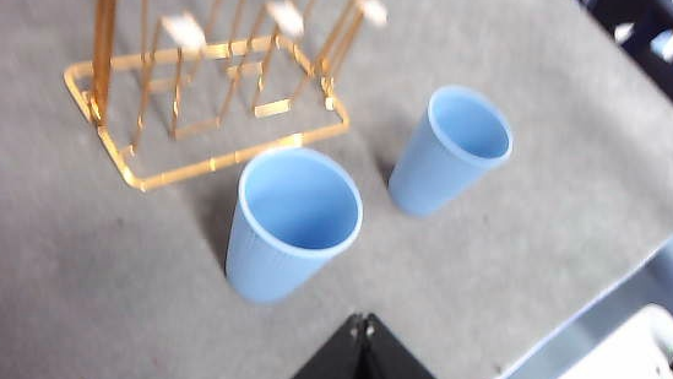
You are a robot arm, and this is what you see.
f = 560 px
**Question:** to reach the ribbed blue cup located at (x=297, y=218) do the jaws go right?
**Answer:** no

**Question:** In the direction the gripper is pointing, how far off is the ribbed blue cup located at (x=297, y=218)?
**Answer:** The axial distance from the jaws to the ribbed blue cup located at (x=297, y=218) is 287 millimetres.

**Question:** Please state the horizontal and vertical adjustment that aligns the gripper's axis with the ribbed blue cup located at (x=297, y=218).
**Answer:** To center the ribbed blue cup located at (x=297, y=218) on the tool axis, the gripper moves 50 millimetres left and 77 millimetres down.

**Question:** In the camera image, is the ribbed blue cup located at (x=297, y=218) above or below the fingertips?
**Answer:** In the camera image, the ribbed blue cup located at (x=297, y=218) is above the fingertips.

